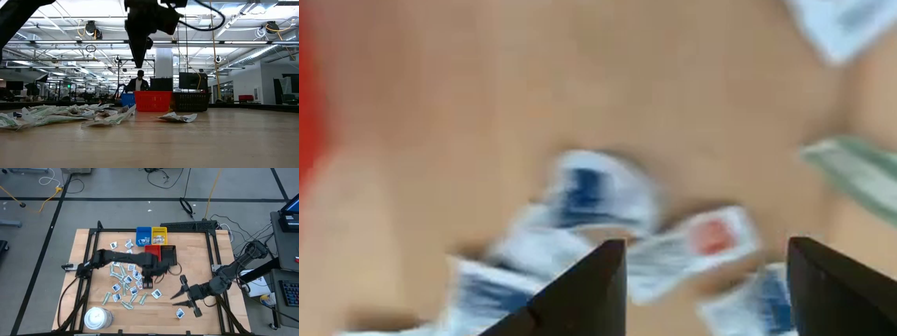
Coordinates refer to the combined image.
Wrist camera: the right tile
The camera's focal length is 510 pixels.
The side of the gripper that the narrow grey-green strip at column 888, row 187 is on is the right.
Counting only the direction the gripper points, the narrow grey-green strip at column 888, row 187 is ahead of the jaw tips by 11 centimetres.
